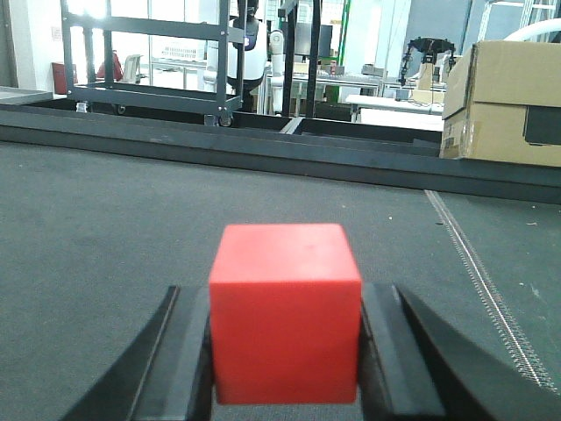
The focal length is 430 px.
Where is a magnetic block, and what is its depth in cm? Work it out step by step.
Pixel: (286, 324)
Endpoints: (285, 224), (285, 403)
Span in the image = 403 - 224 = 179 px
Physical span ≈ 4.3 cm
Distance from the camera = focal length × physical span / span in the image = 430 × 4.3 / 179 = 10.3 cm
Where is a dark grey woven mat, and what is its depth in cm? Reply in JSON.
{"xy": [105, 219], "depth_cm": 70.9}
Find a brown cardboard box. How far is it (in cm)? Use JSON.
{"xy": [500, 97], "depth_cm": 88.8}
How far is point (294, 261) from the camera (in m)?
0.096
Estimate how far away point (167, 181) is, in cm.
91.3
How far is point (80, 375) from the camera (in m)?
0.387
